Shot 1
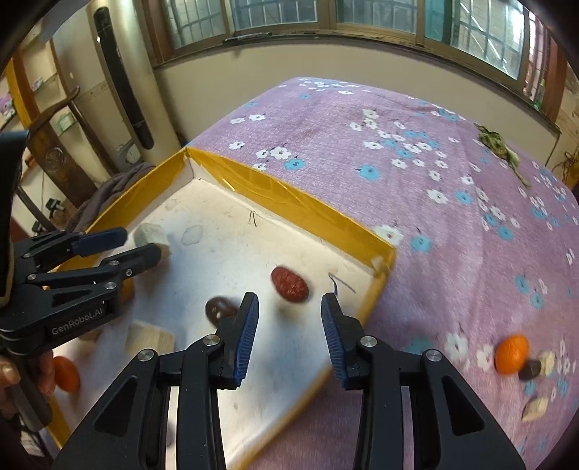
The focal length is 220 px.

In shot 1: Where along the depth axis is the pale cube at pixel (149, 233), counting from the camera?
Approximately 0.160 meters.
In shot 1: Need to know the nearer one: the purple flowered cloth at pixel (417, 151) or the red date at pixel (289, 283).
The red date.
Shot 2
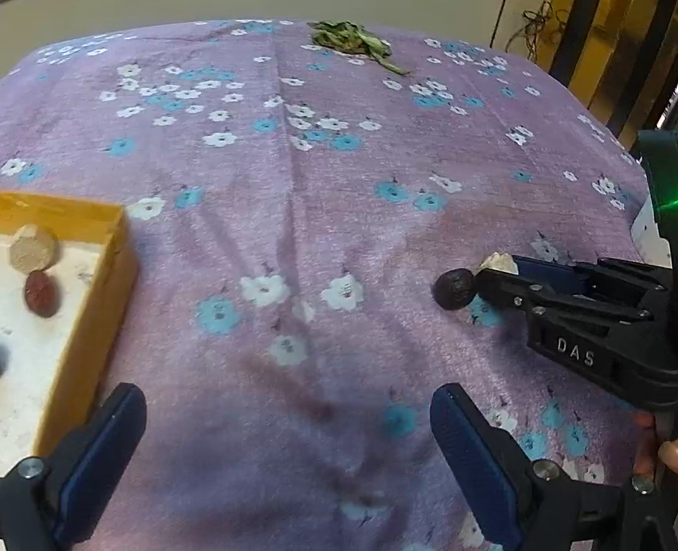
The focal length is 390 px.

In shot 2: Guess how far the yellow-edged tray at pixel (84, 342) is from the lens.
Approximately 0.139 meters.
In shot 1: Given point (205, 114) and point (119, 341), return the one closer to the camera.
Point (119, 341).
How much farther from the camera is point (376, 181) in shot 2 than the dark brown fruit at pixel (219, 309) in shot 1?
0.148 meters.
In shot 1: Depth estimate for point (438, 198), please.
Approximately 0.199 meters.
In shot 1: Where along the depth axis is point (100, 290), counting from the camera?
Approximately 0.081 meters.
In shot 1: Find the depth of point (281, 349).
Approximately 0.135 meters.
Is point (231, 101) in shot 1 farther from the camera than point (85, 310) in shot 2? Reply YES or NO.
YES.
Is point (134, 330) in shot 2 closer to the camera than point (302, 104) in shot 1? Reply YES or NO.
YES.
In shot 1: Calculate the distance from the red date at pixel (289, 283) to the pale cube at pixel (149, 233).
Approximately 0.121 meters.
